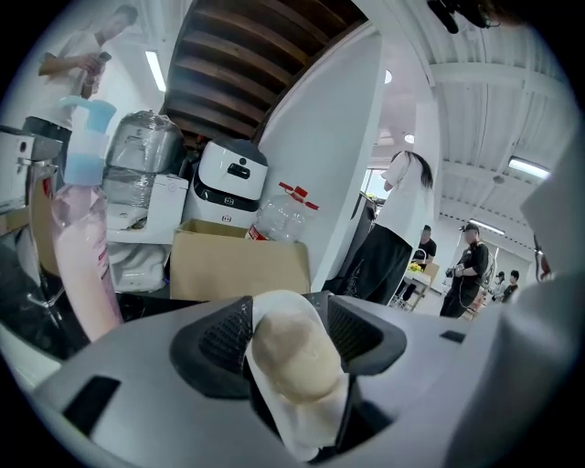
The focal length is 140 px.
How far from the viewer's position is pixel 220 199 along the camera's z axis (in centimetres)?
85.0

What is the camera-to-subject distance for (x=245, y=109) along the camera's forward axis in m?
1.211

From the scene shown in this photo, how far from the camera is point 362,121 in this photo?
0.523 metres

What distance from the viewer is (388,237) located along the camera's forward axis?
2.523 feet

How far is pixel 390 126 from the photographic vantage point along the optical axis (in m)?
3.606

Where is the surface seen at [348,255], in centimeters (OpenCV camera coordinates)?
(46.8, 20.1, 110.2)

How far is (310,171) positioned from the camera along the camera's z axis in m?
0.768

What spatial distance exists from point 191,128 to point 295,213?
6.199 ft

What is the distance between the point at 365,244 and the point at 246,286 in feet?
2.550

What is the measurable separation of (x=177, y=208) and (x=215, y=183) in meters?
0.353

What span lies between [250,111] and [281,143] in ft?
2.231

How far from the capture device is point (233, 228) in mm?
923

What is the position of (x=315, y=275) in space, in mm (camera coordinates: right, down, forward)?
(106, 206, 621)

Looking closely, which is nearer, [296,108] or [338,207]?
[338,207]

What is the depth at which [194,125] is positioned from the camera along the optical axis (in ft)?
4.124

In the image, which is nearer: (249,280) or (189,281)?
(189,281)

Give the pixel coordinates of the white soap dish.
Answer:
(311, 430)

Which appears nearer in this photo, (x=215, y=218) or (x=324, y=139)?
(x=324, y=139)
